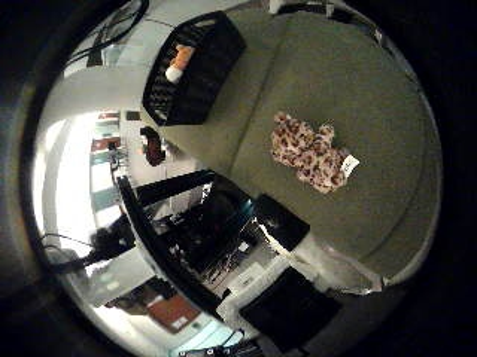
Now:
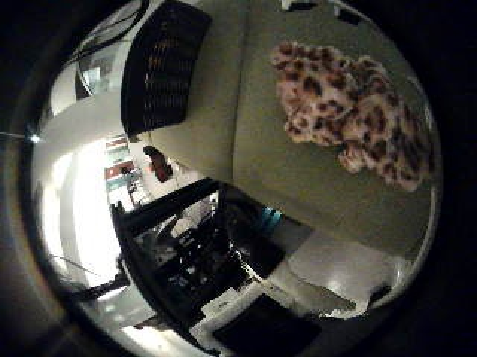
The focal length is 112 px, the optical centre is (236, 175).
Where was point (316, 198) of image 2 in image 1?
[282, 194]
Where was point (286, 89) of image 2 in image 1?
[275, 138]
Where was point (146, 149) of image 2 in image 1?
[145, 130]
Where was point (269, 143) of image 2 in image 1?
[260, 156]
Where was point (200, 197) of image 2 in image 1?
[199, 183]
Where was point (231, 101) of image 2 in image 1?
[243, 124]
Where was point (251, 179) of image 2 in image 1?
[244, 176]
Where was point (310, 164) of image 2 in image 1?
[281, 173]
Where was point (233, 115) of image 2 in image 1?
[242, 133]
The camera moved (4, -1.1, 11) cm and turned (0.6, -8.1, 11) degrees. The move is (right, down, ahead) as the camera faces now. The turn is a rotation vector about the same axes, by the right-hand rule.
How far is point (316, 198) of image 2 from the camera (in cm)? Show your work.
In image 1: (282, 194)
Lens distortion: too large to triangulate
Depth by eye ≈ 14.7 cm
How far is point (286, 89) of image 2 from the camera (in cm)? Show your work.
In image 1: (275, 138)
Lens distortion: too large to triangulate
Depth by eye ≈ 7.1 cm
